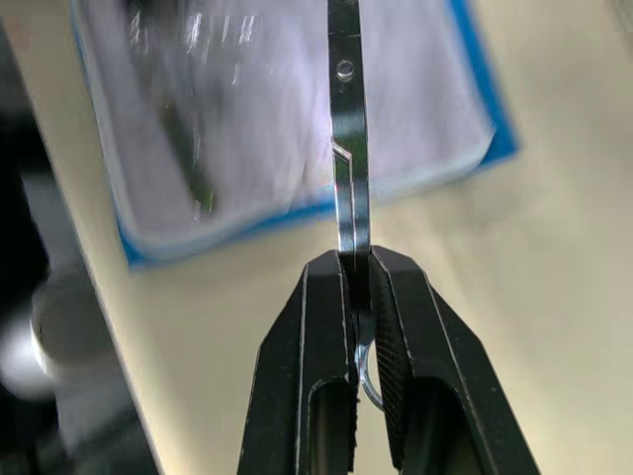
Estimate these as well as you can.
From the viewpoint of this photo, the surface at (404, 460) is 6.6 cm away.
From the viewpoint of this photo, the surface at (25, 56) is 18.6 cm away.
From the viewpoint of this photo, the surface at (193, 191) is 18.1 cm away.
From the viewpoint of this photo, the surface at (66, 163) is 18.2 cm away.
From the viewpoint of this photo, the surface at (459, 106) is 18.4 cm away.
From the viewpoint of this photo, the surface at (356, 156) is 9.9 cm away.
